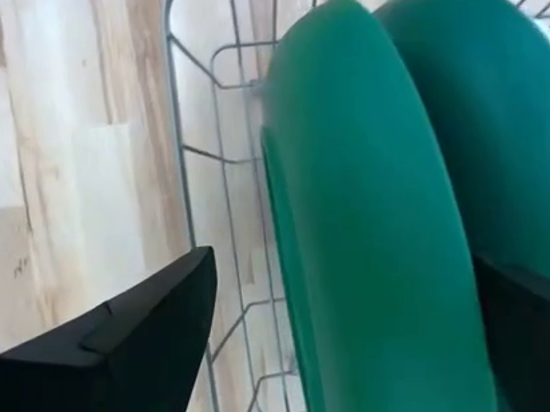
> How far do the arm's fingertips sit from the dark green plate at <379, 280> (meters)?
0.016 meters
